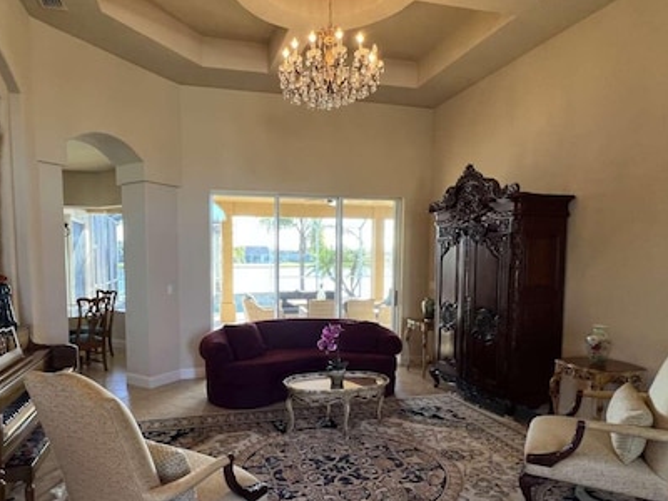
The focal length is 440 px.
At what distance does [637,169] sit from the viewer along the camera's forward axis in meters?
3.93

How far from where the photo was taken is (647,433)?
2.44m

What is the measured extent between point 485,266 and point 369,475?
2.40 m

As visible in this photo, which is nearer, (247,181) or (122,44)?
(122,44)

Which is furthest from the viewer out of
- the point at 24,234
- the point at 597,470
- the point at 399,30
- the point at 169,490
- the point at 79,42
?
the point at 399,30

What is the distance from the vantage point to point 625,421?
258 cm

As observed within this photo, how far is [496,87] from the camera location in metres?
5.59

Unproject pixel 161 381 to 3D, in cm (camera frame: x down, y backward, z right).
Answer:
(160, -505, -211)

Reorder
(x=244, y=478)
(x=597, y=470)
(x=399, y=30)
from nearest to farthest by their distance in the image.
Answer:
(x=244, y=478), (x=597, y=470), (x=399, y=30)

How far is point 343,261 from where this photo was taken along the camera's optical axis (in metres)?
6.52

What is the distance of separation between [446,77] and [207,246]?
359cm

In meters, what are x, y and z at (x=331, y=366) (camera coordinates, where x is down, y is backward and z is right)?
(1.07, -3.97, -0.04)

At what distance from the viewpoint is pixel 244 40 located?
5.25 metres

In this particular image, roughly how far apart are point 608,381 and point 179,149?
16.3ft

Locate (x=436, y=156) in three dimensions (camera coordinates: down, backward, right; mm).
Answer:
(-1316, -6772, 1417)

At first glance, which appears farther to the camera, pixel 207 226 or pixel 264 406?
pixel 207 226

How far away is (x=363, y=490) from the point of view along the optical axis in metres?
2.88

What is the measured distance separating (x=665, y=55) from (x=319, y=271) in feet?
13.6

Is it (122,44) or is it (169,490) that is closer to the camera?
(169,490)

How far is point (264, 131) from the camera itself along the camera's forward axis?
595cm

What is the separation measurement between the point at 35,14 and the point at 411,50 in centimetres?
405

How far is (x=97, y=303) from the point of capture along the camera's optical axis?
5885mm

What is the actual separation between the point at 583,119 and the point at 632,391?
2.61 metres
